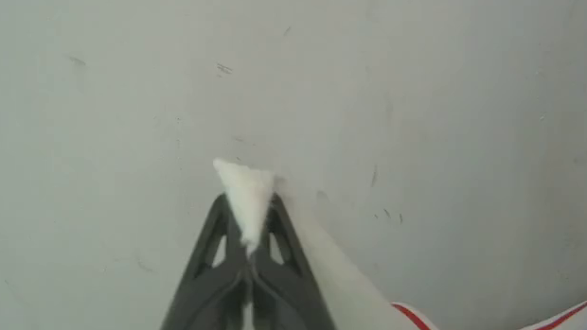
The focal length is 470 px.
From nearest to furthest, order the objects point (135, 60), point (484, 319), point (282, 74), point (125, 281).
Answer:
point (135, 60) → point (282, 74) → point (125, 281) → point (484, 319)

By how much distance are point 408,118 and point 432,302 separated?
0.24 m

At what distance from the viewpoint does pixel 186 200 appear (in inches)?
17.92

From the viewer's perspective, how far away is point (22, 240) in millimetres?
428

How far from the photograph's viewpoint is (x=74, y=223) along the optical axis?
1.424 feet

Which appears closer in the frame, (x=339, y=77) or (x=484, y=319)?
(x=339, y=77)

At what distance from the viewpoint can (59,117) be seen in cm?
38.1

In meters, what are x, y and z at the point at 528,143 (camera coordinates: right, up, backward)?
(0.256, 0.024, -0.527)

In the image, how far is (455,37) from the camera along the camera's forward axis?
45.8 centimetres

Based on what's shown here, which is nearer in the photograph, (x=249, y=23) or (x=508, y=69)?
(x=249, y=23)

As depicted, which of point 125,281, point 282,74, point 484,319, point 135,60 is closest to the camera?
point 135,60

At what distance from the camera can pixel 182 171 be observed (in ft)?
1.44

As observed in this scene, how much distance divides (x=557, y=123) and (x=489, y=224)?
136mm

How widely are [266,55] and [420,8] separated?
154mm

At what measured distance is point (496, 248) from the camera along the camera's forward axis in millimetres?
549

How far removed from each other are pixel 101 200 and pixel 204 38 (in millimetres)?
185

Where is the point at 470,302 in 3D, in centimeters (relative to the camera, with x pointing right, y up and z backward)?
(20.8, -16.3, -57.8)

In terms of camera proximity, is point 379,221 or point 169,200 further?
point 379,221

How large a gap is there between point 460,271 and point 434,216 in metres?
0.08

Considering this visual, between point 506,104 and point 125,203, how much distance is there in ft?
1.32

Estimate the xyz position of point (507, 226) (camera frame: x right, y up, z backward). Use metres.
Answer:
(0.239, -0.069, -0.544)

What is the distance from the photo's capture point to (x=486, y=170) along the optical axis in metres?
0.52

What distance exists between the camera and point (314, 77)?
43.4 centimetres
